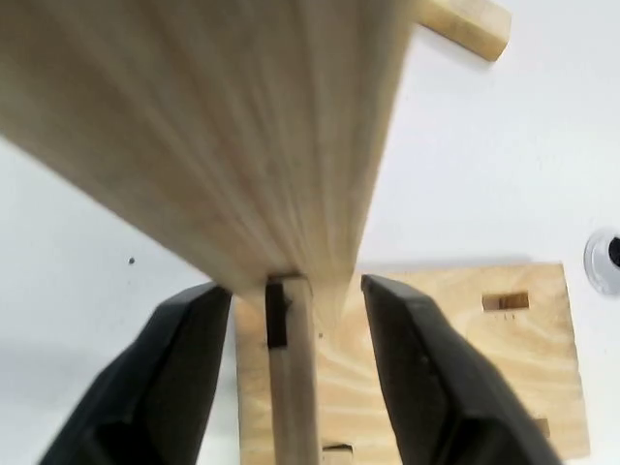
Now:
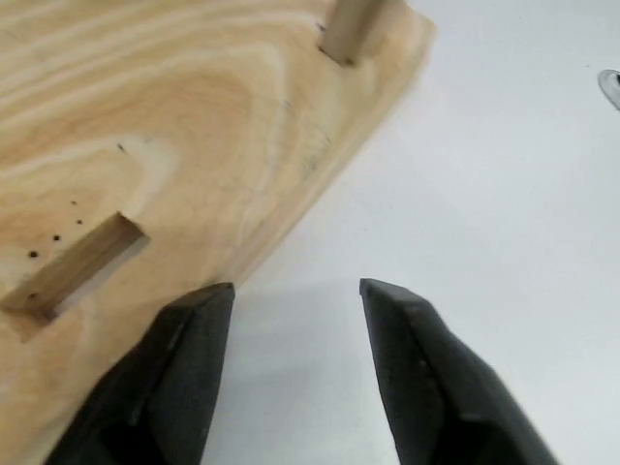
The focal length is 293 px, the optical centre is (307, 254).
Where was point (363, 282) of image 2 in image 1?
on the gripper
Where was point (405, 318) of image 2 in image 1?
on the gripper
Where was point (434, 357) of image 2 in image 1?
on the gripper
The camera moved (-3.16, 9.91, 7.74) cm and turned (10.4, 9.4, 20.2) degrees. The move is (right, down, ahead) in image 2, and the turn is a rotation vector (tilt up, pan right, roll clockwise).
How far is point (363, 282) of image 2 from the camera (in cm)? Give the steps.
Match in image 1: it moves with the camera, so can't triangulate
Estimated depth ≈ 9.0 cm
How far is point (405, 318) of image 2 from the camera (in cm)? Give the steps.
Match in image 1: it moves with the camera, so can't triangulate
Estimated depth ≈ 7.0 cm
